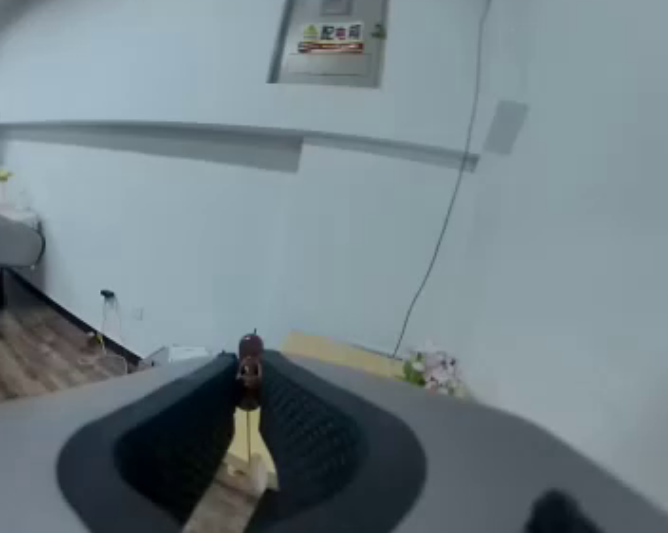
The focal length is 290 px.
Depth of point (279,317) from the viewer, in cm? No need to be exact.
120
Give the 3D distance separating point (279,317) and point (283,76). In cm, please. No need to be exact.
103
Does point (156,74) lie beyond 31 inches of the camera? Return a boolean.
true
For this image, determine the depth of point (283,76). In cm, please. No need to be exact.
104
